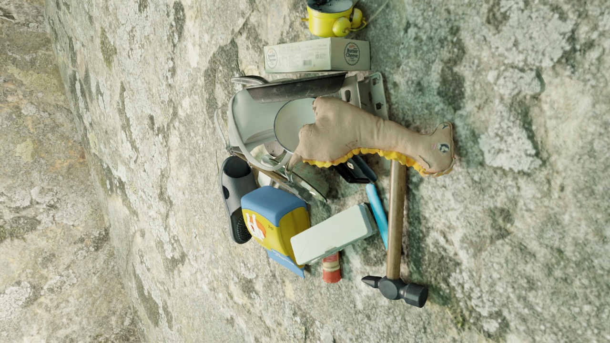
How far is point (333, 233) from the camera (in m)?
0.889
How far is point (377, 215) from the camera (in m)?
0.852
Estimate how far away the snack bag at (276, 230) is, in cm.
109.0
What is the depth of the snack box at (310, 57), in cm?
86.5
